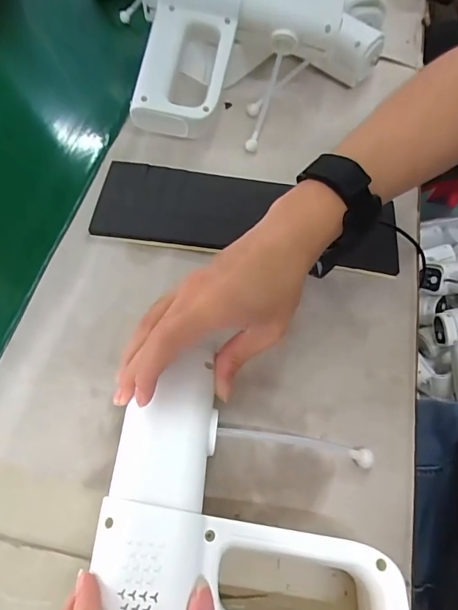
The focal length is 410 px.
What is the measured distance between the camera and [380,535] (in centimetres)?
29.4

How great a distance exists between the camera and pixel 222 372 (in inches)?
11.49

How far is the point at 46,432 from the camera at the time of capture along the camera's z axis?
315 mm

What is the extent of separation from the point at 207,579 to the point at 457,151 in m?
0.351

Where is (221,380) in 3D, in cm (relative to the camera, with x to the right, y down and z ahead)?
(-0.5, 5.3, 29.1)

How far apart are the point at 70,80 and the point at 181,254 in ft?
4.403

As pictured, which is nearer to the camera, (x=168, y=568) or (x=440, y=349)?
(x=168, y=568)

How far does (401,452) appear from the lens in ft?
1.052

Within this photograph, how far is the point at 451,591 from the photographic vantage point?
1.236 ft

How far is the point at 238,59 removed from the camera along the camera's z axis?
496 mm

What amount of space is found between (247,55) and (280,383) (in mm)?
385

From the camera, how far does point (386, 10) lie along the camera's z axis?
554mm

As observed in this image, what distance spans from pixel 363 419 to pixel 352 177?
18.7cm

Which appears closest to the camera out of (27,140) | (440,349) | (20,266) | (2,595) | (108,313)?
(2,595)

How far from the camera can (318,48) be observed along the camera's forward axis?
0.456 metres

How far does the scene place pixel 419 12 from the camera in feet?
1.976

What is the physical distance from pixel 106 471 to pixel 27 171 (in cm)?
177.3

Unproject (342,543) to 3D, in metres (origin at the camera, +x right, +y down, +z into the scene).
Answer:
(0.067, 0.141, 0.245)

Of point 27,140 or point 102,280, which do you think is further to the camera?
point 27,140

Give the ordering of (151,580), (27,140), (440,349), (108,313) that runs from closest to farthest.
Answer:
(151,580) → (108,313) → (440,349) → (27,140)

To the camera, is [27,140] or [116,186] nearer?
[116,186]

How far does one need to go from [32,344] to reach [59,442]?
3.44 inches

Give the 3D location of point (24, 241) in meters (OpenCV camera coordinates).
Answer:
(-0.958, -0.299, 1.936)
